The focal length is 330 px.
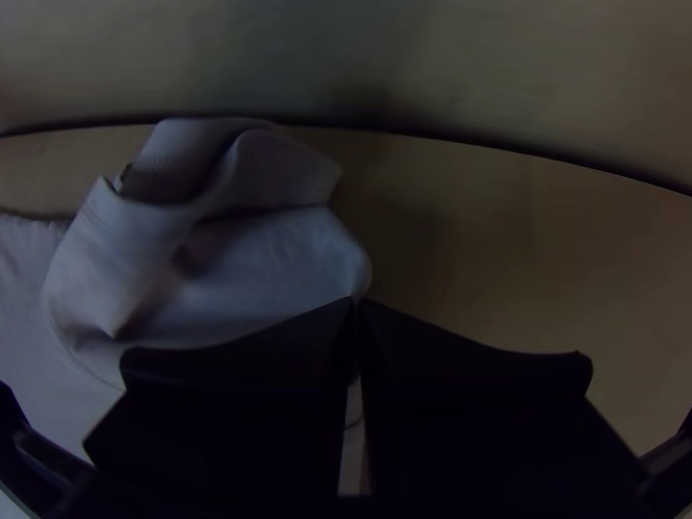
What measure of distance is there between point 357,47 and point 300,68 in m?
0.030

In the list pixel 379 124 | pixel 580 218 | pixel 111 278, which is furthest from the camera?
pixel 379 124

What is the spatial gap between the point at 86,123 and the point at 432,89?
0.257 metres

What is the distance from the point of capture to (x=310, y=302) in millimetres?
112

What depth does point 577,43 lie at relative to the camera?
78 mm

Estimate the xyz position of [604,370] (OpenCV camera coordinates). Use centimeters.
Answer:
(11.5, 5.5, 11.0)

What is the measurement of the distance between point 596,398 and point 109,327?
0.208 metres

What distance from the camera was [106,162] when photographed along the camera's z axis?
0.151 metres

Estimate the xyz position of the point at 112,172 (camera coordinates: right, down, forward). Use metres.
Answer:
(-0.133, -0.044, 0.148)

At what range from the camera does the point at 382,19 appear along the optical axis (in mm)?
94

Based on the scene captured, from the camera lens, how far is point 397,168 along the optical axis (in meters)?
0.135

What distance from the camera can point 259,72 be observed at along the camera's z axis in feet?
0.431

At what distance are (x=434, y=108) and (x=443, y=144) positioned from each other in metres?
0.019

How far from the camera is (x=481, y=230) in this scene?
0.127 meters

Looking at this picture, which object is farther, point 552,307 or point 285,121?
point 285,121

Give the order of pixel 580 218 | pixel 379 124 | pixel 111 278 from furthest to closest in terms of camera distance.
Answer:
pixel 379 124, pixel 580 218, pixel 111 278

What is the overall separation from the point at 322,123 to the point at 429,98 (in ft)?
0.191

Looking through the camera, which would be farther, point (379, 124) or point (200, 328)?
point (379, 124)

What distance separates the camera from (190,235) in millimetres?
117

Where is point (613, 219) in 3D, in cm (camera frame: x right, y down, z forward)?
(13.0, -1.5, 12.1)

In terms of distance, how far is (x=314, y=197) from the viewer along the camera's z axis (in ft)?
0.398

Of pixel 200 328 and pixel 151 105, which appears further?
pixel 151 105

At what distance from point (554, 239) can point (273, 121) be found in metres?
0.153
